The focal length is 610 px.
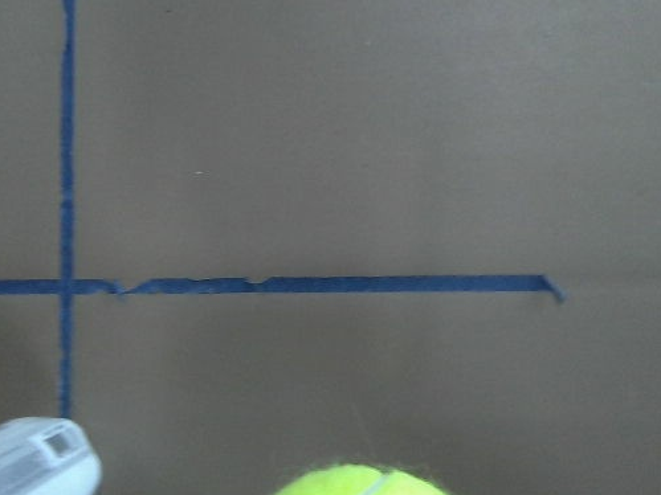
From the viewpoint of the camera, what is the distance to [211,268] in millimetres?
397

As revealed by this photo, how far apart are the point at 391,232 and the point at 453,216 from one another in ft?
0.128

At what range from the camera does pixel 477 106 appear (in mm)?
379

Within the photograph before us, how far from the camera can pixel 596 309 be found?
0.366 meters

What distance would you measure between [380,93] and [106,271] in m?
0.216

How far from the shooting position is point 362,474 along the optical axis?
15.5 cm

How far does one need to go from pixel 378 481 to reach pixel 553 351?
0.246 m

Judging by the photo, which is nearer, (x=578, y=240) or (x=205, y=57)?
(x=578, y=240)

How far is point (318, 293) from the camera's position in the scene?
1.271 ft

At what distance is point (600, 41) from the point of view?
0.372m

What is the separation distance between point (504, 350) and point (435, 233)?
0.262 ft

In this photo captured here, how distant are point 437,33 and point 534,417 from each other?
24.1cm

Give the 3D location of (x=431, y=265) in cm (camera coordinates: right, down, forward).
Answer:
(6.2, 1.1, 37.9)

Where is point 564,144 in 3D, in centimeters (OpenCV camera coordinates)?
(14.1, -6.2, 37.2)

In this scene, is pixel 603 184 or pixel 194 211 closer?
pixel 603 184

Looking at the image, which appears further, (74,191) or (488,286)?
(74,191)

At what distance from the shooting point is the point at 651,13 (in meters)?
0.368

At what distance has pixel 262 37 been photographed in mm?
400

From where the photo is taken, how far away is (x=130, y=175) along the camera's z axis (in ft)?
1.337

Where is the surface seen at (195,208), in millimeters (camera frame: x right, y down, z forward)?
(-89, -26, 400)
